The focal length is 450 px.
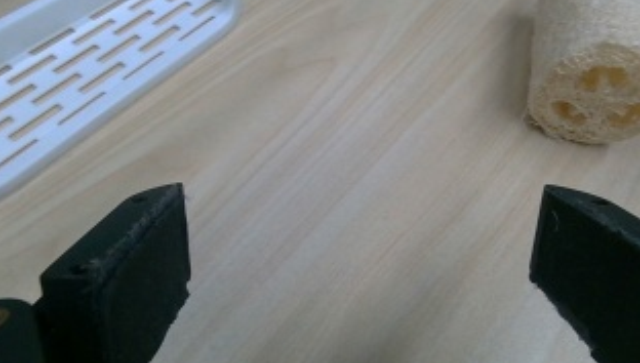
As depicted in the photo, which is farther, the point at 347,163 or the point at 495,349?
the point at 347,163

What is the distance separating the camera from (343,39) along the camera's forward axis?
21.1cm

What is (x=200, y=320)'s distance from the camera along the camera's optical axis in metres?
0.140

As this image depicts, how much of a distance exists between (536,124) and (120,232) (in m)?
0.170

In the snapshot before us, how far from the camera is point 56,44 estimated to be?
0.202 m

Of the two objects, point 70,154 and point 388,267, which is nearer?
point 388,267

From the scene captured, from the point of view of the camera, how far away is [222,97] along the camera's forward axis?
0.621ft

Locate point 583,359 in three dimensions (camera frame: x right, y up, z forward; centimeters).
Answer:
(8.2, -5.5, 13.7)

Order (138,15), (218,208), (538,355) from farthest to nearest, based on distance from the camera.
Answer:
(138,15), (218,208), (538,355)

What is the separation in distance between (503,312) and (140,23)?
19.8 centimetres

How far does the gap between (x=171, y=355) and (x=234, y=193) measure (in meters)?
0.058

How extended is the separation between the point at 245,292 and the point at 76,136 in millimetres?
93

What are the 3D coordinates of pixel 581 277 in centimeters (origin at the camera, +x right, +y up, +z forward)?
(4.8, -1.8, 8.1)

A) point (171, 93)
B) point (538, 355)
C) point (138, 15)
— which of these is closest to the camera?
point (538, 355)

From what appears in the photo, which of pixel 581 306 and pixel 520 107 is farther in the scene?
pixel 520 107

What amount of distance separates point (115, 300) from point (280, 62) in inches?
6.01

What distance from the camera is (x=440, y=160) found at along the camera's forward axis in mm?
174

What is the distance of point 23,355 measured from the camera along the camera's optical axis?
0.178 ft

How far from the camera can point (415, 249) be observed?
155 millimetres

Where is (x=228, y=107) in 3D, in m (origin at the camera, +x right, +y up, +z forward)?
(-0.038, 0.031, 0.186)

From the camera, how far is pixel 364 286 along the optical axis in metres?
0.147

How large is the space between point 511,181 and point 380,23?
0.101 m

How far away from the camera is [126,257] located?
7.0 cm
